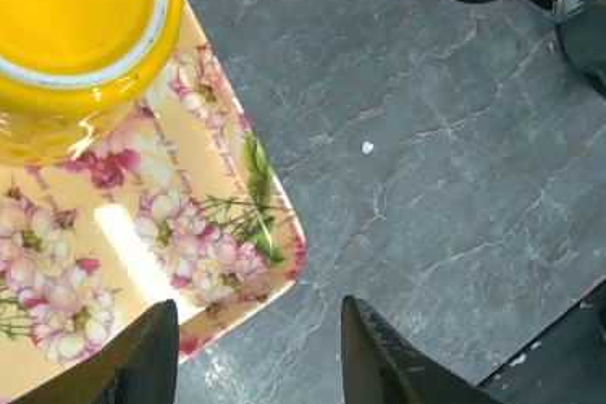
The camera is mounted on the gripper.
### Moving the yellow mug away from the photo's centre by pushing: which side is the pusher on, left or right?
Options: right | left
right

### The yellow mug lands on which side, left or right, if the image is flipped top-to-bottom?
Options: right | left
left

